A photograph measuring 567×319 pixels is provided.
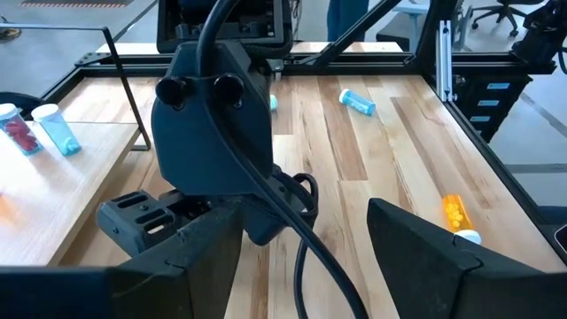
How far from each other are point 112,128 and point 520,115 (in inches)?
98.07

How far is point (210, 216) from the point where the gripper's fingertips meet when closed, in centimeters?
4.0

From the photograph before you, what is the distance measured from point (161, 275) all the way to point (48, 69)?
3.17 metres

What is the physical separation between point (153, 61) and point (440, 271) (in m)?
0.70

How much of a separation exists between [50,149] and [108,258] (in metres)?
0.18

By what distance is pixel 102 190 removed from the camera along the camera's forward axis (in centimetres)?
32.9

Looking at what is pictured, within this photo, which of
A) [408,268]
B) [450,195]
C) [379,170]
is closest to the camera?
[408,268]

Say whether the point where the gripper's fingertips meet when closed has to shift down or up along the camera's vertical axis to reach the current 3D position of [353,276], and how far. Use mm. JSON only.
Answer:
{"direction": "down", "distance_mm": 98}

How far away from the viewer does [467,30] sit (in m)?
3.09

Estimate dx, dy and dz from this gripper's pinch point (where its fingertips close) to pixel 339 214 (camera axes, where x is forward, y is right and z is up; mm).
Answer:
(240, 56, -46)

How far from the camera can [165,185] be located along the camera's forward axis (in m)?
0.38

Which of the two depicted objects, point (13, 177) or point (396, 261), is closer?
point (396, 261)

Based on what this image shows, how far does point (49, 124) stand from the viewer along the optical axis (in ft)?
1.09

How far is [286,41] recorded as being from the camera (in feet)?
0.56

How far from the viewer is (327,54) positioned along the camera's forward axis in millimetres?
591

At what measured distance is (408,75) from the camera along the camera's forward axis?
60.9 centimetres

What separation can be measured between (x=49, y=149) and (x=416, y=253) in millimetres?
451

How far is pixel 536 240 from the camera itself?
12.67 inches

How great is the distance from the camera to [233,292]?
28.2 centimetres

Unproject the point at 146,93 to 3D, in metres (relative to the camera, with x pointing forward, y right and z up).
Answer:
(0.560, -0.272, 0.134)

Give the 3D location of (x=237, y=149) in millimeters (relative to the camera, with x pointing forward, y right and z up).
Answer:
(138, -23, 6)

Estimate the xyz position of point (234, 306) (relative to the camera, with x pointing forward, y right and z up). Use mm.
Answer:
(272, -49, -138)

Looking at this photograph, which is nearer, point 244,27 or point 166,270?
point 166,270

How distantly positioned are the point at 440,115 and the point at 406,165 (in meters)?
0.16

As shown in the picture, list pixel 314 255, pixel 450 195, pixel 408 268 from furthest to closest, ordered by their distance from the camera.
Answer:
1. pixel 450 195
2. pixel 314 255
3. pixel 408 268

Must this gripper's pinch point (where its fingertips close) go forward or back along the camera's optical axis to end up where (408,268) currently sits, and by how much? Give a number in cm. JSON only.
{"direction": "back", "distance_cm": 3.0}

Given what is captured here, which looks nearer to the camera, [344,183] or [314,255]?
[314,255]
